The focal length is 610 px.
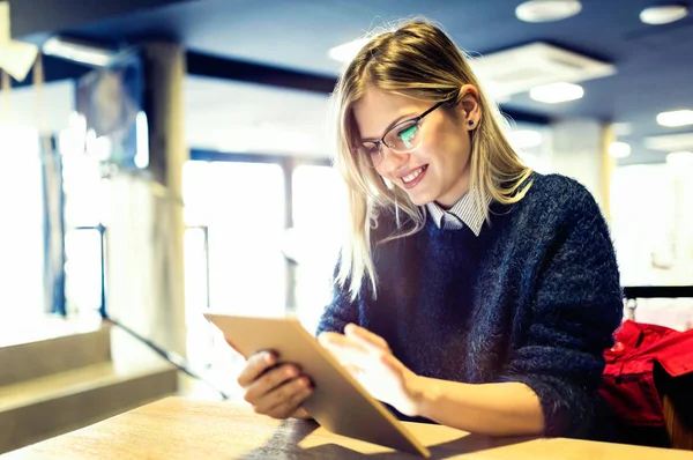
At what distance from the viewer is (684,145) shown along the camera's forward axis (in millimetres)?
10414

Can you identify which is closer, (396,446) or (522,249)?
(396,446)

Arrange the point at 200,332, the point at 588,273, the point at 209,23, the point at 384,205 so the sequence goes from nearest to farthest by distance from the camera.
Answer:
1. the point at 588,273
2. the point at 384,205
3. the point at 209,23
4. the point at 200,332

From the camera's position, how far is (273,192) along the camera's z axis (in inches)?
428

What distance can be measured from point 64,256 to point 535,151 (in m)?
7.95

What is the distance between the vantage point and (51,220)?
701cm

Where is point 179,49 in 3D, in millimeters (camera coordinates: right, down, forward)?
(-1267, -1372, 4617)

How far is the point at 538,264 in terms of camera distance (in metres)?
1.13

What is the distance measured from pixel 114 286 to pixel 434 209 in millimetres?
4110

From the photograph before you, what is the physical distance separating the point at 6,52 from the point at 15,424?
102 inches

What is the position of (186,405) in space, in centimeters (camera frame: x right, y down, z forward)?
(-32, 35, 121)

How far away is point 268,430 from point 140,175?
3553 millimetres

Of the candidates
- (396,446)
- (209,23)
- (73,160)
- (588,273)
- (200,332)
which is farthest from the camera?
(200,332)

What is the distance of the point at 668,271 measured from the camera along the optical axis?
2928 millimetres

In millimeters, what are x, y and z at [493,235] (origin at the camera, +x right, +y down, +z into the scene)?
(312, 11, 1290)

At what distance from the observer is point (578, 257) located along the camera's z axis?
1092 millimetres

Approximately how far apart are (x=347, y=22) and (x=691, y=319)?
324 cm

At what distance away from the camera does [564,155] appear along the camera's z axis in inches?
352

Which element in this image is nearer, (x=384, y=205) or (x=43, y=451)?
(x=43, y=451)

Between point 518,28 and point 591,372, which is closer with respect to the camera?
point 591,372

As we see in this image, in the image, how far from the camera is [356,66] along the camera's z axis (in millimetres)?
1307

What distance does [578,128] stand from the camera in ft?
28.6

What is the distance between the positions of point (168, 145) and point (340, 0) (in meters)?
1.76
